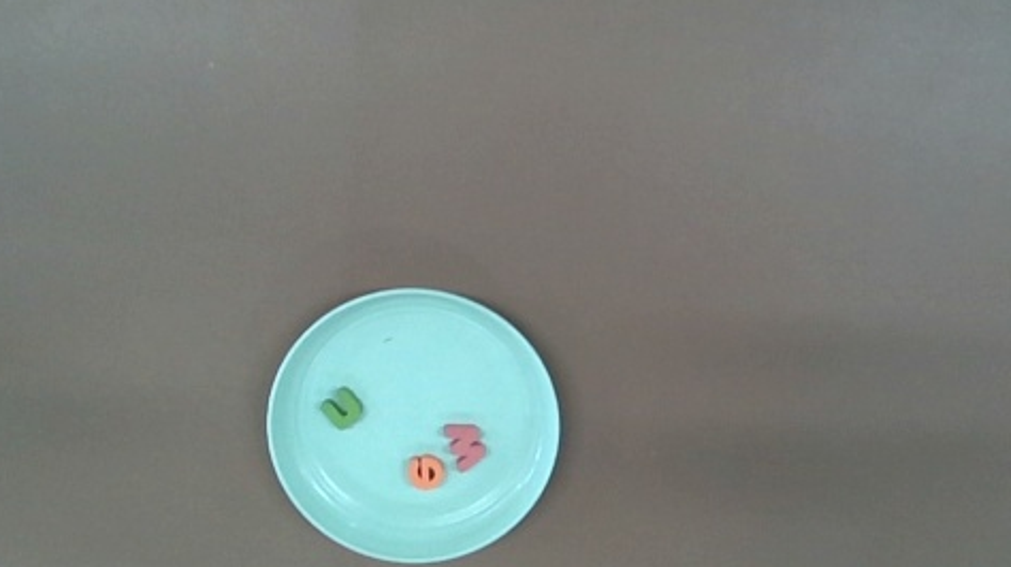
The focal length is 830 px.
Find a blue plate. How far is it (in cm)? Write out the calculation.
Pixel: (453, 386)
Opposite edges: (267, 426), (557, 426)
Size in pixels = 557 - 267 = 290 px
True size ≈ 19.6 cm
Distance = focal length · true size / size in pixels = 830 · 19.6 / 290 = 56.1 cm
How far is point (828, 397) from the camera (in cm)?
59.0
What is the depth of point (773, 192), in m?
0.559
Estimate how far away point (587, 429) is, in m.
0.589
